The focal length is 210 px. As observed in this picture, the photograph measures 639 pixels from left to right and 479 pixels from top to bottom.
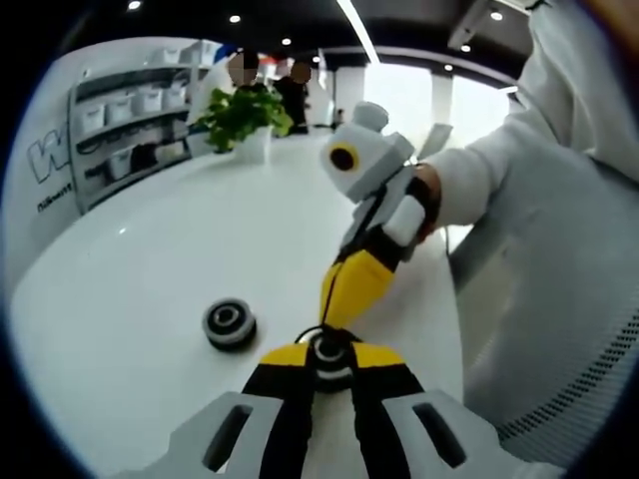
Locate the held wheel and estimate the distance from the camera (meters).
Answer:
(330,346), 0.120 meters

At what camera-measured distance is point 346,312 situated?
11.9 cm

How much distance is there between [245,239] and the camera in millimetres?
264

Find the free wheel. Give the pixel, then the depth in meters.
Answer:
(229, 324), 0.130 meters

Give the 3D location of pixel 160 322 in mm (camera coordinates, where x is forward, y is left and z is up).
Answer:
(143, 155, -73)

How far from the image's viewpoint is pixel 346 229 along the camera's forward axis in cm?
28.6

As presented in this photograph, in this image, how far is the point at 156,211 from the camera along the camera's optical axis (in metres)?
0.366

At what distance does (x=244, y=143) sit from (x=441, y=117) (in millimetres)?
4765

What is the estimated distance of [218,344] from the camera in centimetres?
12.4

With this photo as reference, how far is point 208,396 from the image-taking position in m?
0.099

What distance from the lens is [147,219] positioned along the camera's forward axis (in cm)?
33.2

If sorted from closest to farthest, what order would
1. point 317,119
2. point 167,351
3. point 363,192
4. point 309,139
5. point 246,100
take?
point 167,351 < point 363,192 < point 246,100 < point 309,139 < point 317,119

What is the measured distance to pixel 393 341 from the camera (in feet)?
0.473

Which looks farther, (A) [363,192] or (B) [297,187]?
(B) [297,187]

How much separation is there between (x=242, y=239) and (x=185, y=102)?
2488 mm

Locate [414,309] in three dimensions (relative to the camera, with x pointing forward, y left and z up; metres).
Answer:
(0.170, -0.078, -0.058)

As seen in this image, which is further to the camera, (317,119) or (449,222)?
(317,119)

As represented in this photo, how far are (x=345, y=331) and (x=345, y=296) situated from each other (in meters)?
0.033

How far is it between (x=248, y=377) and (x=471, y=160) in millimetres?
289
